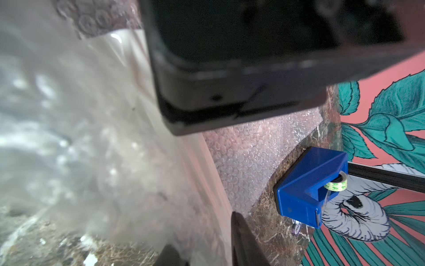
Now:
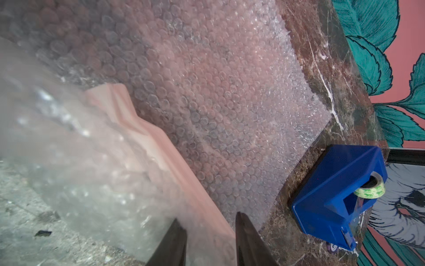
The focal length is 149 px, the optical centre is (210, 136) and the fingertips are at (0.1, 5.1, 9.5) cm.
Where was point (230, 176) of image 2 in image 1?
[239, 151]
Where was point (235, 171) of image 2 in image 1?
[243, 148]
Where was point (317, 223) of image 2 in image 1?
[295, 205]
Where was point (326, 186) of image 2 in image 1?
[306, 177]
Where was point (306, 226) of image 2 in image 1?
[285, 208]
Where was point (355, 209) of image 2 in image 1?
[326, 197]
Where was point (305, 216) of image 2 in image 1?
[286, 199]
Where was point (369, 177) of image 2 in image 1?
[338, 174]
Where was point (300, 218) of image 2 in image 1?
[281, 201]
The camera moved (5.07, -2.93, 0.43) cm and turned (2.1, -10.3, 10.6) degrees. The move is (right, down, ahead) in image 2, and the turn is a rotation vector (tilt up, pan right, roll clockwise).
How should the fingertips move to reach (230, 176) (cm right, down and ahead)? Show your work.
In image 1: (239, 151)
Lens distortion: small
With the camera's turn undone = (239, 151) rotated by (-2.1, 10.3, -10.6) degrees = (271, 149)
Parallax in x = 271 - 230 = 41 px
Pixels from centre = 271 - 210 = 61 px
Depth = (focal length × move right - pixels from centre × move ahead) / parallax = (149 × 5.07 - 61 × 0.43) / 41 = (755.43 - 26.23) / 41 = 729.2 / 41 = 17.8 cm
Right of the camera ≈ 2.4 cm
Down from the camera ≈ 4.4 cm
From the fingertips = (right, down, depth) - fingertips = (2.4, 4.4, 17.8) - (0.1, 5.1, 9.5) = (2.3, -0.7, 8.3) cm
Between the fingers? no
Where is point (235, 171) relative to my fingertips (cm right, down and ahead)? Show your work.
In image 1: (243, 148)
Lens distortion: small
With the camera's turn undone = (243, 148) rotated by (-2.1, 10.3, -10.6) degrees = (275, 145)
Parallax in x = 275 - 235 = 40 px
Pixels from centre = 275 - 210 = 65 px
Depth = (focal length × move right - pixels from centre × move ahead) / parallax = (149 × 5.07 - 65 × 0.43) / 40 = (755.43 - 27.95) / 40 = 727.48 / 40 = 18.2 cm
Right of the camera ≈ 3.1 cm
Down from the camera ≈ 4.0 cm
From the fingertips = (right, down, depth) - fingertips = (3.1, 4.0, 18.2) - (0.1, 5.1, 9.5) = (3.0, -1.1, 8.7) cm
Between the fingers? no
